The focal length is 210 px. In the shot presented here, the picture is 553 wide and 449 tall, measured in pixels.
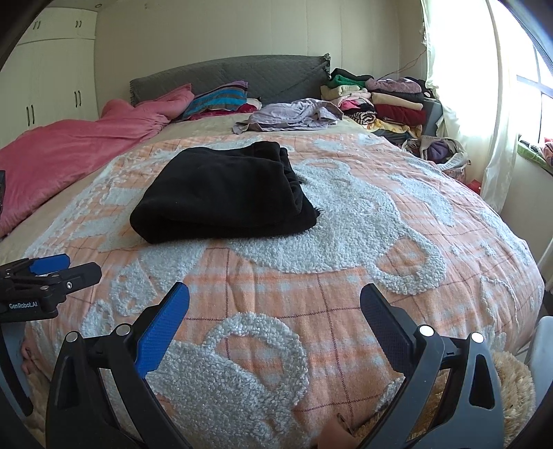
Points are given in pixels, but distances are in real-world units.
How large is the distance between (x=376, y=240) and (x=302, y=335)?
0.133 m

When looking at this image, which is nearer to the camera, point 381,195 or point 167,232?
point 167,232

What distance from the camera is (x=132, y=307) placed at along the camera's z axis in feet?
0.500

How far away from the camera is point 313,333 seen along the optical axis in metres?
0.140

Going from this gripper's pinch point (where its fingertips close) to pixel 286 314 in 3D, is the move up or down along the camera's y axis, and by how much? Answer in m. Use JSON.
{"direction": "down", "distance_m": 0.031}

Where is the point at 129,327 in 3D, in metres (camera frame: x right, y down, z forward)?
(-0.057, 0.040, 0.062)

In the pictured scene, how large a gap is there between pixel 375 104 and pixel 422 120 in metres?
0.458

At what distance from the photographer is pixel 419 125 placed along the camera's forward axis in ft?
4.472

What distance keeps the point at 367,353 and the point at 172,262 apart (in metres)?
0.191

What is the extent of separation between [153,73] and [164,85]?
1.177ft

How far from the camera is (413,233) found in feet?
0.700

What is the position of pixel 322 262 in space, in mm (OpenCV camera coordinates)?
(44, 33, 193)

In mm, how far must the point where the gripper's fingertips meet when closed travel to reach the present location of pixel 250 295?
49

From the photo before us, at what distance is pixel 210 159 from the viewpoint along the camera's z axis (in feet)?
0.899

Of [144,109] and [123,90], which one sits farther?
[123,90]

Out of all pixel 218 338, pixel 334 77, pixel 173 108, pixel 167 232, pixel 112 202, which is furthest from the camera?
pixel 334 77

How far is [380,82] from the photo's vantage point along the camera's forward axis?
1384mm

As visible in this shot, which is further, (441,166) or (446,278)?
(441,166)

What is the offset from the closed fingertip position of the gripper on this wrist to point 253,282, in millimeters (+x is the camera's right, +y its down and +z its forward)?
(-20, 11, 49)

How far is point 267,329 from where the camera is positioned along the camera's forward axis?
0.145m

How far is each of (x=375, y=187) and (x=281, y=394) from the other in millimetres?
315

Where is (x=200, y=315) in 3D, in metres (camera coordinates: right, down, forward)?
(-0.060, 0.072, 0.153)

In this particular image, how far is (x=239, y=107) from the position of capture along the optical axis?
1.565m

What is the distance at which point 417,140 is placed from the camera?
1.298 metres

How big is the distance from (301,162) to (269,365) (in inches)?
15.66

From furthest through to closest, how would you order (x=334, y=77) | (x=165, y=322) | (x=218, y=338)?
(x=334, y=77)
(x=218, y=338)
(x=165, y=322)

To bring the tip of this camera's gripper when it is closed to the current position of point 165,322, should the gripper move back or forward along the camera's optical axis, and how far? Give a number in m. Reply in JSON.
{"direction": "back", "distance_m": 0.051}
